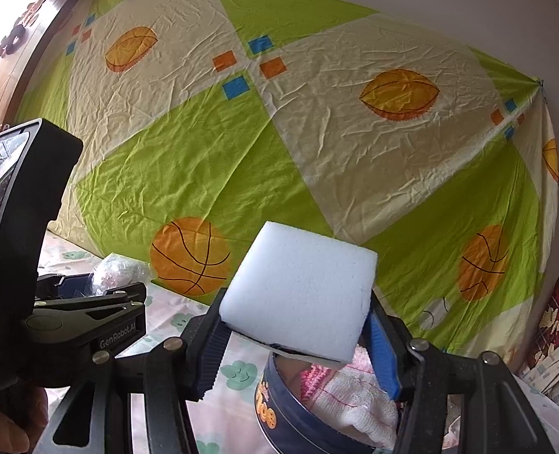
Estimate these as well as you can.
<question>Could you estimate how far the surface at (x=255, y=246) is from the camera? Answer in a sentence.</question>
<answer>The camera is 11.7 centimeters from the surface at (x=255, y=246).</answer>
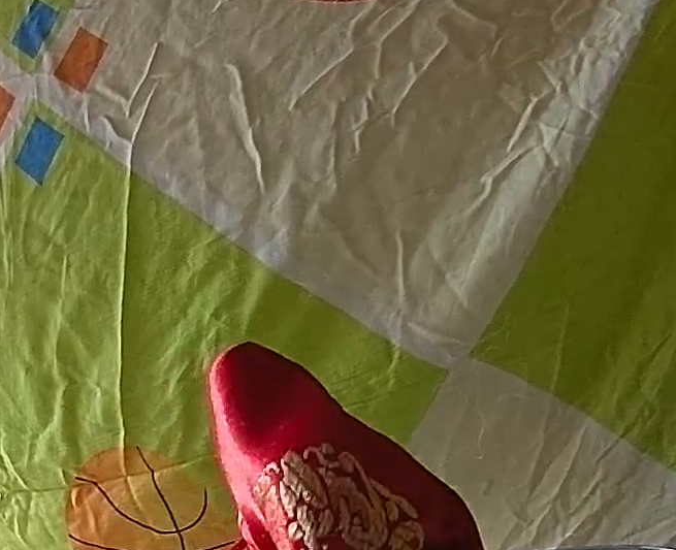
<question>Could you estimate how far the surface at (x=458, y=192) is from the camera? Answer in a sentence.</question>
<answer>The camera is 36.3 centimeters from the surface at (x=458, y=192).</answer>
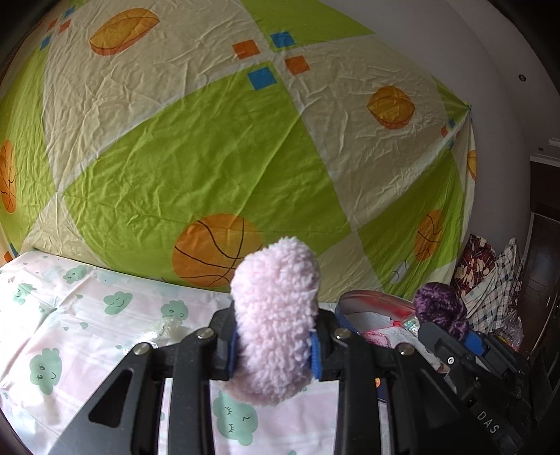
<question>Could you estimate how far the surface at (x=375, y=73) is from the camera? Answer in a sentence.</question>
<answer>The camera is 31.3 centimeters from the surface at (x=375, y=73).</answer>
